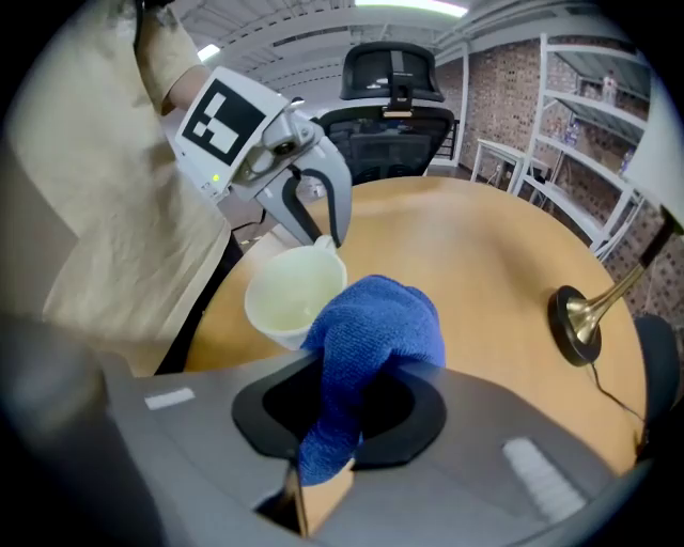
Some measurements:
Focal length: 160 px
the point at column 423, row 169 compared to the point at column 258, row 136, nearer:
the point at column 258, row 136
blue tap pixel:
no blue tap visible
